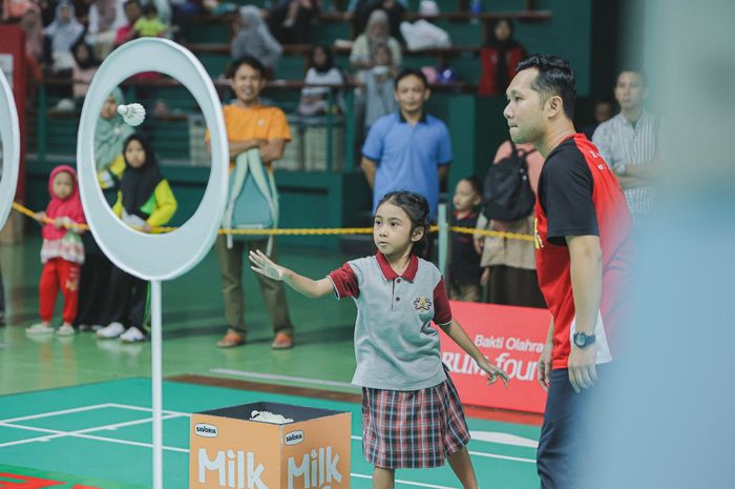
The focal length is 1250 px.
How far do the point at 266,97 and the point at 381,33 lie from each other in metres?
2.82

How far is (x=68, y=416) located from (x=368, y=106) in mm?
11251

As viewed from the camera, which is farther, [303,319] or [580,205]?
[303,319]

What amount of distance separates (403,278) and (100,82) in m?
1.66

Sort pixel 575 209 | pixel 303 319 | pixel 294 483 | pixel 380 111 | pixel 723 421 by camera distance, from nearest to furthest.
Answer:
pixel 723 421 → pixel 575 209 → pixel 294 483 → pixel 303 319 → pixel 380 111

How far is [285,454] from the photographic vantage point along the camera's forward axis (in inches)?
212

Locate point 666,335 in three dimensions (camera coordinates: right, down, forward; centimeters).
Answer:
(35, 11, 148)

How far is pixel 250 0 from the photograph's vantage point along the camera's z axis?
24828 mm

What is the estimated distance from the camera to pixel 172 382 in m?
9.84

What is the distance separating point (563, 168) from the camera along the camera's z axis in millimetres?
4305

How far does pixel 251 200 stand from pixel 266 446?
5907 millimetres

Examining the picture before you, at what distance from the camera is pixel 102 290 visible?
1209cm

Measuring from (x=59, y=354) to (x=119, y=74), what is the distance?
22.4 feet

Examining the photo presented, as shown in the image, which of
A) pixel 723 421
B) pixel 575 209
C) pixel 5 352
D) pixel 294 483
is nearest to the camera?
pixel 723 421

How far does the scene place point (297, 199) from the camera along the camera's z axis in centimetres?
1991

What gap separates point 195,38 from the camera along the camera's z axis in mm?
24531

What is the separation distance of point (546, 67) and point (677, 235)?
10.5 feet

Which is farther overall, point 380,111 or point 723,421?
point 380,111

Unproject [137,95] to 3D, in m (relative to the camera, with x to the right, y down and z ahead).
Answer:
(-3.99, -2.58, 21.64)

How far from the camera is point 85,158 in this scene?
473cm

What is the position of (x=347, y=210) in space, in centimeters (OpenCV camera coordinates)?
(-32, -52, 1933)

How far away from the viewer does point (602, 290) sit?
438 cm

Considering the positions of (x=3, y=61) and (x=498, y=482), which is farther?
(x=3, y=61)
